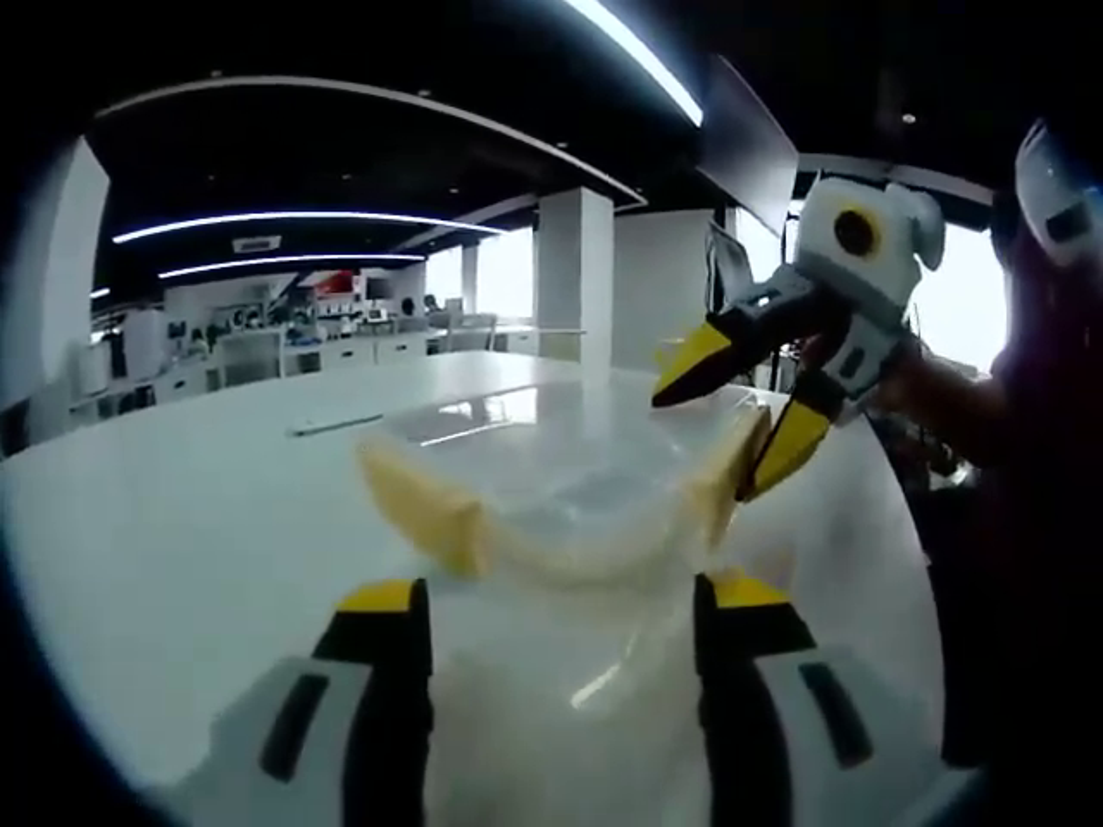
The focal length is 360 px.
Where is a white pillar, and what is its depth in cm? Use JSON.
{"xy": [576, 219], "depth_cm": 435.7}
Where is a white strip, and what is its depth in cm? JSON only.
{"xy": [338, 257], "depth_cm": 534.7}
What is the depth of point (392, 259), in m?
5.75
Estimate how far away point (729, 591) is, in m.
0.09
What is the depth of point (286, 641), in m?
0.10
